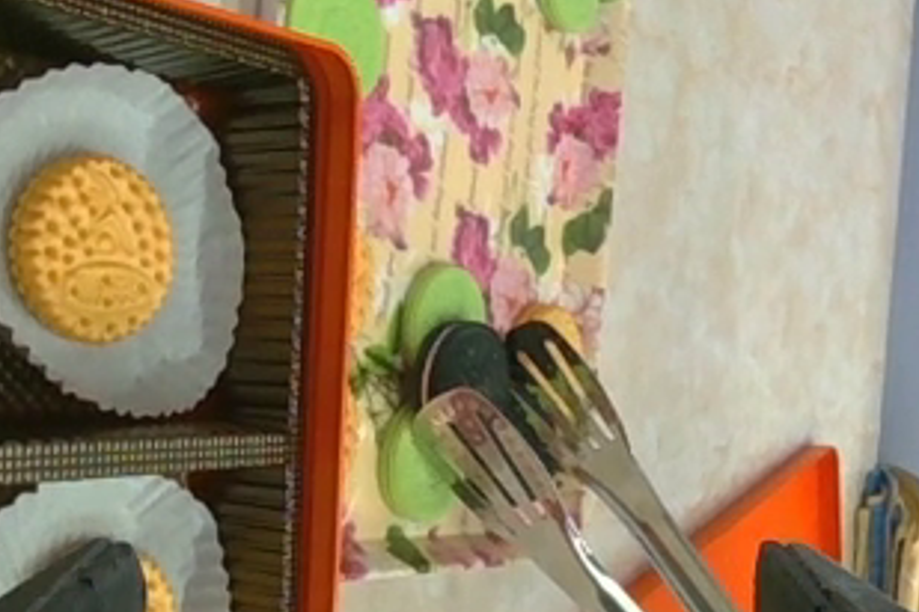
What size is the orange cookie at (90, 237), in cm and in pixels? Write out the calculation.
True size ≈ 4.7 cm
Edge pixels: (90, 155), (90, 343)
Size in the image = 343 - 155 = 188 px
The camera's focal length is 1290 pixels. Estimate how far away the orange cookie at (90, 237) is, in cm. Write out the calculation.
Distance = focal length · true size / size in the image = 1290 · 4.7 / 188 = 32.2 cm
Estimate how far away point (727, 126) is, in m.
0.688
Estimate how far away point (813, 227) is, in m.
0.810
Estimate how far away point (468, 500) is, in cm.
48.6
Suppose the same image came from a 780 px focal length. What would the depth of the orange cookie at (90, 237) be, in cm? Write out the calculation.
Distance = focal length · true size / size in the image = 780 · 4.7 / 188 = 19.5 cm
